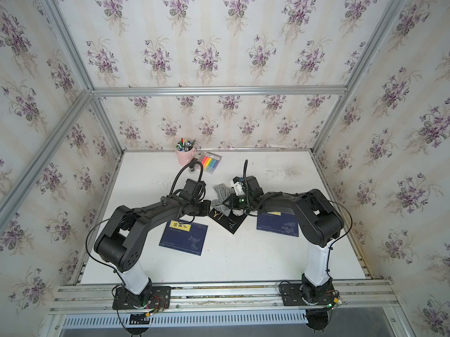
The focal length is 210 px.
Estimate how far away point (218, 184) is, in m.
1.08
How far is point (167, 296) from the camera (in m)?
0.74
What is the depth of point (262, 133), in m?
1.22
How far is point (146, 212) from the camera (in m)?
0.53
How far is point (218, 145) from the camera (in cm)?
126.5
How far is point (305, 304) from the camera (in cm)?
73.3
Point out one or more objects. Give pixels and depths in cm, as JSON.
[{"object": "aluminium mounting rail", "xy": [354, 296], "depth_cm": 75.8}, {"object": "pens in cup", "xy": [184, 145], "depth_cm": 112.7}]
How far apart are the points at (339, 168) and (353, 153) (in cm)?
11.7
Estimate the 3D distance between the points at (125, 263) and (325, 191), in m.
0.99
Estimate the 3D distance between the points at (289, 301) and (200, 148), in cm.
88.0
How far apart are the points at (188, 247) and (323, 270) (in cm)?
50.7
